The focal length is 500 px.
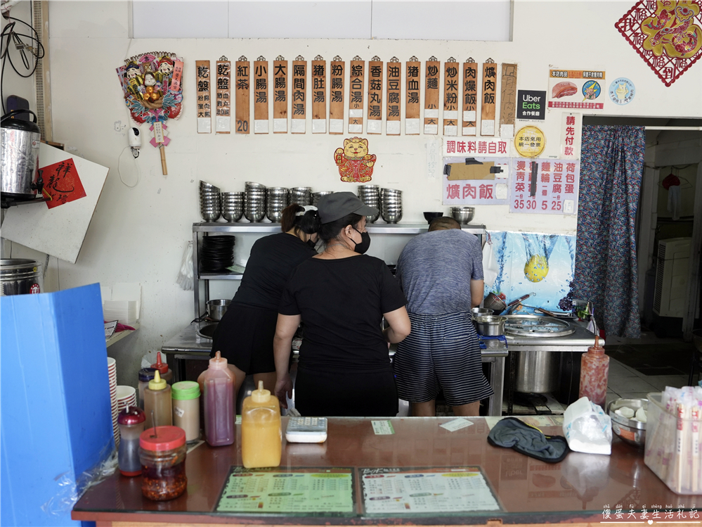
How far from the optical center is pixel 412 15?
372 centimetres

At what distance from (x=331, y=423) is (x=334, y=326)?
1.33 ft

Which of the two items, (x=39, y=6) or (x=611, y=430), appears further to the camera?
(x=39, y=6)

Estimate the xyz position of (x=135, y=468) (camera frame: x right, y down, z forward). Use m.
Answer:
(-0.60, 0.57, 1.39)

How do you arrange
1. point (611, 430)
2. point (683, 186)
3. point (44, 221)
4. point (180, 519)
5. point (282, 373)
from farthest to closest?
point (683, 186) > point (44, 221) > point (282, 373) > point (611, 430) > point (180, 519)

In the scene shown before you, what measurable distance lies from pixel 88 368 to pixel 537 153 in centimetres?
348

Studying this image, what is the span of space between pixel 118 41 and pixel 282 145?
1.44 meters

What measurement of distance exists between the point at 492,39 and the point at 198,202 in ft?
8.41

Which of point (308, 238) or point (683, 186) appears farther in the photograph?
point (683, 186)

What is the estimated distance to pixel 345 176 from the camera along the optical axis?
381 cm

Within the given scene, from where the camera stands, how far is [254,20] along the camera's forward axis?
3702 millimetres

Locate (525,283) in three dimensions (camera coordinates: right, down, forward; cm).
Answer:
(140, 16, 399)

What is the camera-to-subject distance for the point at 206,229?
11.7ft

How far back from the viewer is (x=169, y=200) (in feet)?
12.5

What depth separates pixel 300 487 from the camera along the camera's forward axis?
136cm

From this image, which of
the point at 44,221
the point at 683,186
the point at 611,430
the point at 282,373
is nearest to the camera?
the point at 611,430

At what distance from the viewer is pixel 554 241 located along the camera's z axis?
3.94 meters

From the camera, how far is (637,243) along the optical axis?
7.04 meters

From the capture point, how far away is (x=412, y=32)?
373cm

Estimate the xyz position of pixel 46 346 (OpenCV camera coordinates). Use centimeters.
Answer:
(-76, 21, 124)

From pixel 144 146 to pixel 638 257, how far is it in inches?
257

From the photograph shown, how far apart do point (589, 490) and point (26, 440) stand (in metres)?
1.48

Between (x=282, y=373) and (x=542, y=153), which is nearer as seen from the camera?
(x=282, y=373)
